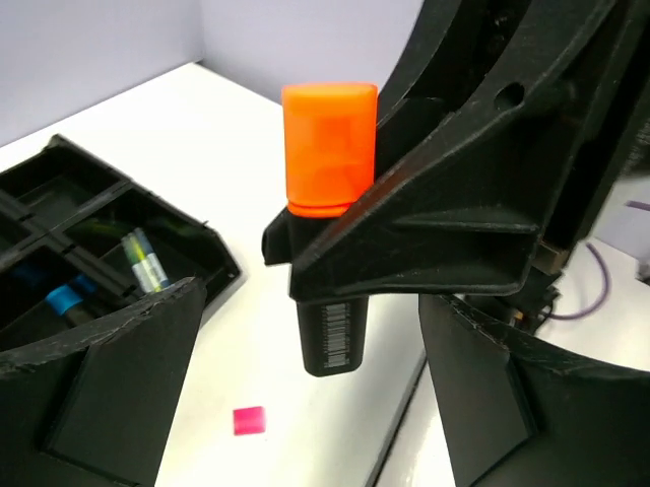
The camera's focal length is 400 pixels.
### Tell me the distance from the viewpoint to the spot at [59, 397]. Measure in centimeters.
About 7.4 centimeters

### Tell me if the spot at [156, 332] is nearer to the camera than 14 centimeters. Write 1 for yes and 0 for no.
1

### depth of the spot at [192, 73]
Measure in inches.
About 33.3 inches

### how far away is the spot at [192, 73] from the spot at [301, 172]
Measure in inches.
About 33.8 inches

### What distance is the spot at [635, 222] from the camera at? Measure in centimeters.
About 67.6 centimeters

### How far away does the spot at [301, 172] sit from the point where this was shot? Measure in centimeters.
About 11.2 centimeters

